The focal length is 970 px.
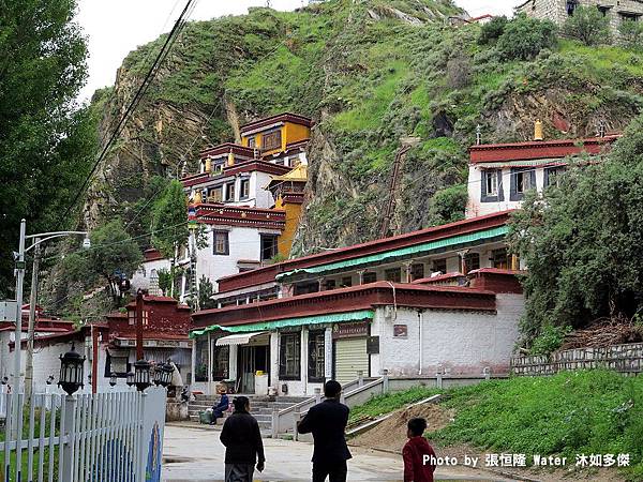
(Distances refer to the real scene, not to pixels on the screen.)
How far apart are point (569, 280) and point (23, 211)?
51.5 feet

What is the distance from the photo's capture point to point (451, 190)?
54125 millimetres

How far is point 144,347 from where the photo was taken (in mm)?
41750

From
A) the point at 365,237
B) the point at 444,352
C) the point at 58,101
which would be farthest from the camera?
the point at 365,237

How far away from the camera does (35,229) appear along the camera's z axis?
23500mm

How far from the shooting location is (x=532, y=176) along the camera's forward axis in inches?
1868

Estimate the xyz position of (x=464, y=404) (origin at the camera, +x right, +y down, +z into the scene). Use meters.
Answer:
(3.73, 4.26, 25.23)

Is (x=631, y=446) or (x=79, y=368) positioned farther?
(x=631, y=446)

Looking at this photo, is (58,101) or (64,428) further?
(58,101)

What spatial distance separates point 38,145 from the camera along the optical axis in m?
21.8

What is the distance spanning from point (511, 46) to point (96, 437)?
63.9 meters

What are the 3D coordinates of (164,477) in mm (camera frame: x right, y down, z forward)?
(-2840, 4274, 17516)

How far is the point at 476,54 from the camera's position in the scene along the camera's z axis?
71.6 m

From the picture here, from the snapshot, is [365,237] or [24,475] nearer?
[24,475]

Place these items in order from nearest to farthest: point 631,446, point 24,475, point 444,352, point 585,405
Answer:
point 24,475, point 631,446, point 585,405, point 444,352

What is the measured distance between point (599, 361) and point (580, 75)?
40.4m

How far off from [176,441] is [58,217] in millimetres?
7288

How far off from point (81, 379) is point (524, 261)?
2555 cm

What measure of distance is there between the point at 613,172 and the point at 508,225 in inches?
322

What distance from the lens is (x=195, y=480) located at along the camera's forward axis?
17219 millimetres

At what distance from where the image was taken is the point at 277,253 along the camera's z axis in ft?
230

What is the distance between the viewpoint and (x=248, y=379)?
133 feet

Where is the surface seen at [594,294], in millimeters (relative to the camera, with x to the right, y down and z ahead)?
(7873, 1531, 27953)
